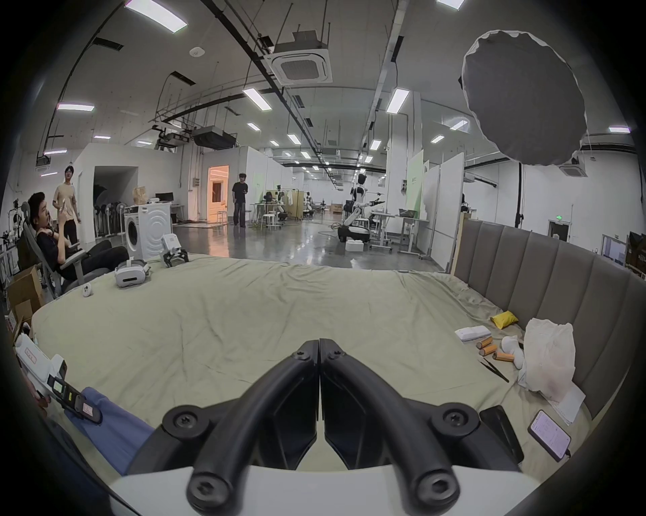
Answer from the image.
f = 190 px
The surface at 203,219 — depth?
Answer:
About 653 centimetres.
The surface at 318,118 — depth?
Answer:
About 616 centimetres.
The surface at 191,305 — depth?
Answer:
About 53 centimetres.
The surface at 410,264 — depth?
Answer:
About 295 centimetres.
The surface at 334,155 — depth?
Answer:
About 704 centimetres.
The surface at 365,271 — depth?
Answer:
About 100 centimetres.
